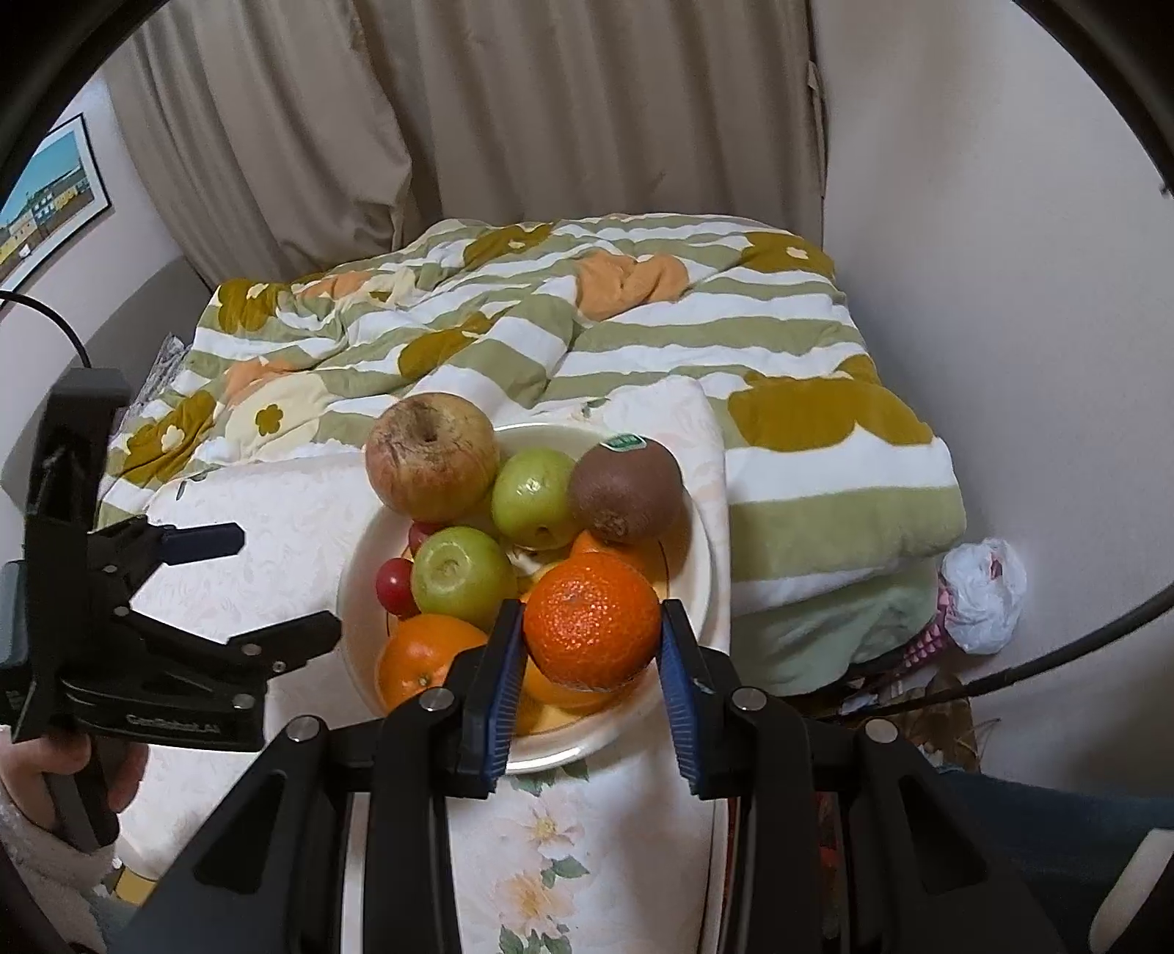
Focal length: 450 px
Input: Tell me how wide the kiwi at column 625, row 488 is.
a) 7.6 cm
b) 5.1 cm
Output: b)
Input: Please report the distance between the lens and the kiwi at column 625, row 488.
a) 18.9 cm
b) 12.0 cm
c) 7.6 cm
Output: a)
